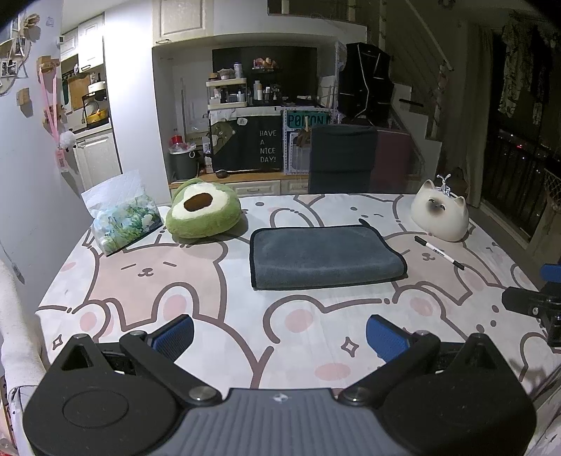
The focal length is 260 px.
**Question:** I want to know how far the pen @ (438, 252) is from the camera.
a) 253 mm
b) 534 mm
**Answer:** b

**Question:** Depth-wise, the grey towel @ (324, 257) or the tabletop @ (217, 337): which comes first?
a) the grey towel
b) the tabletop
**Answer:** b

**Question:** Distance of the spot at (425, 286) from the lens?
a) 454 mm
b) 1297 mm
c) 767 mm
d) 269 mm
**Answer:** a

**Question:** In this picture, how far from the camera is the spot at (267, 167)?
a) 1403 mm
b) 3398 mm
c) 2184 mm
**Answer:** c

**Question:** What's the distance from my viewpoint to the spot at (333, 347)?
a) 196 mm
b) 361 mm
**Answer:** b

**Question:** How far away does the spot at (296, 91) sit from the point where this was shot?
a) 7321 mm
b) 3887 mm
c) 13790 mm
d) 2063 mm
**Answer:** d

